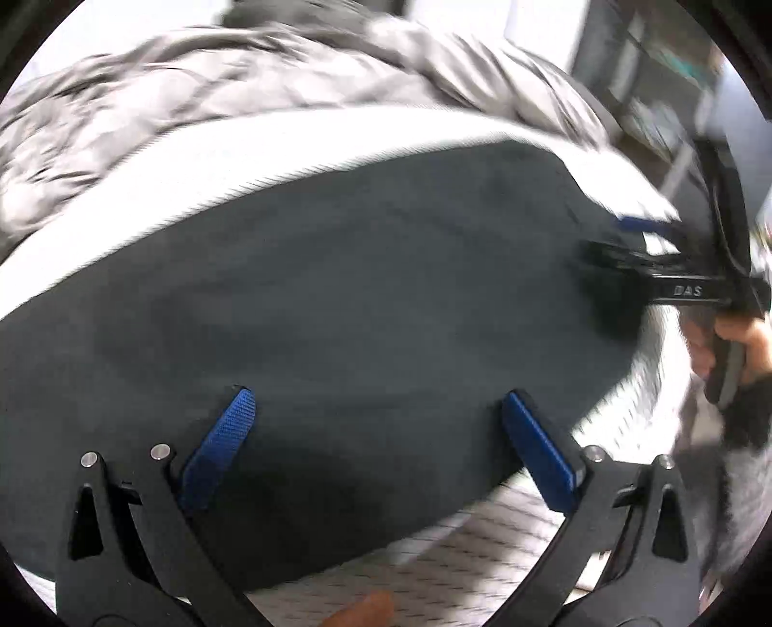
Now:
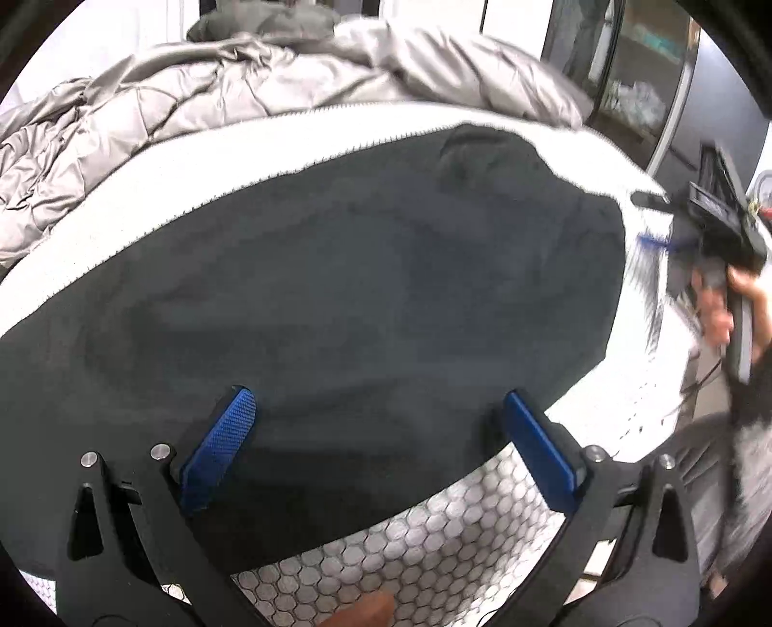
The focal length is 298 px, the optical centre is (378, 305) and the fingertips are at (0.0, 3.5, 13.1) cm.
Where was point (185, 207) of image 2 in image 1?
[220, 195]
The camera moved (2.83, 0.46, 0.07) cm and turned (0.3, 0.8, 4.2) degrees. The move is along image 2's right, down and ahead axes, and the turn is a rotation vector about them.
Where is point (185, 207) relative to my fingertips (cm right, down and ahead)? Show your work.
Same point in image 1: (220, 195)
Lens distortion: too large to triangulate
Estimated depth ≈ 24.7 cm
Right of the camera ≈ -19.9 cm
Down from the camera ≈ -10.1 cm
From the fingertips = (right, down, depth) - fingertips = (-19.9, -10.1, 24.7) - (0.0, 3.5, 13.1) = (-19.9, -13.6, 11.6) cm
If I closed now, would that point be between the fingertips? no
